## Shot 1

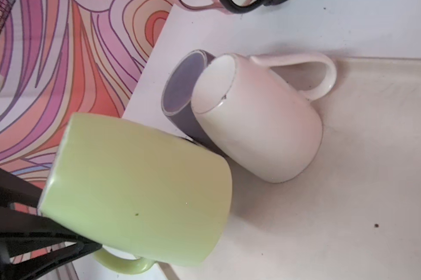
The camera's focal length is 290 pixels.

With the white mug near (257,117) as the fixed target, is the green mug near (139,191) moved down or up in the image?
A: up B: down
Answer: A
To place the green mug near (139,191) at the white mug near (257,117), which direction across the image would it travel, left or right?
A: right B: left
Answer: A
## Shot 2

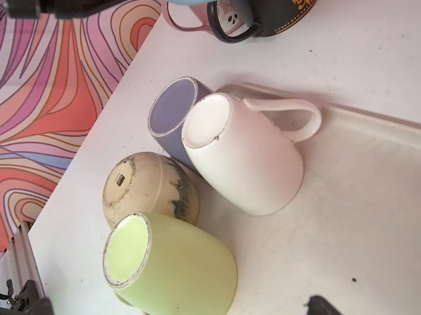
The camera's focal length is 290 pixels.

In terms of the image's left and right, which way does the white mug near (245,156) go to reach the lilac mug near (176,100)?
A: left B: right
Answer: A
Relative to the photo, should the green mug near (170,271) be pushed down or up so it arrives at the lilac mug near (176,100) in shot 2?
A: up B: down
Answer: A
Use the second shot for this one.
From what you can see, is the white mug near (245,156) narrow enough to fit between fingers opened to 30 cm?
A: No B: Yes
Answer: B
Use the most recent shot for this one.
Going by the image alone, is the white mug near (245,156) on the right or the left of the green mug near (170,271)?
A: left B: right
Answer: B
